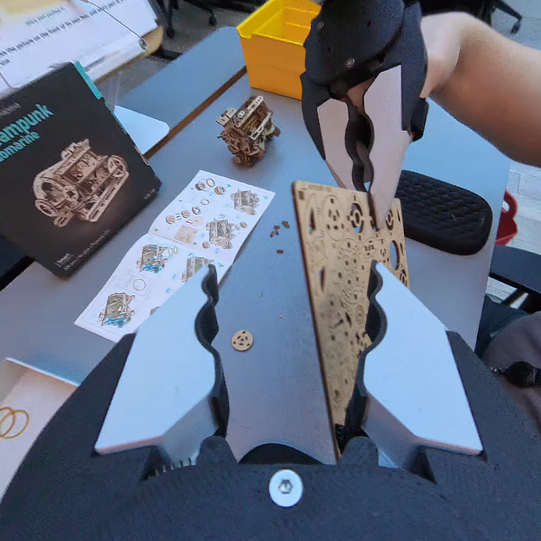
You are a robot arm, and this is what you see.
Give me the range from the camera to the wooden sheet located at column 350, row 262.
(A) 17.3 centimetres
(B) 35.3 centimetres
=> A
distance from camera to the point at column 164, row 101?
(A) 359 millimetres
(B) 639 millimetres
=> B
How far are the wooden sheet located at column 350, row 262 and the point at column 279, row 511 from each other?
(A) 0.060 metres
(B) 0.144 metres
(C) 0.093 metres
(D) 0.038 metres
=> B
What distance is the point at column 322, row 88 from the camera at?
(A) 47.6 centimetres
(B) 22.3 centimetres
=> B
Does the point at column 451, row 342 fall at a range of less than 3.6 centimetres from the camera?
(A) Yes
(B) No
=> B
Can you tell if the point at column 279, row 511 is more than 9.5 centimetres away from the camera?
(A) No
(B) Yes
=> A
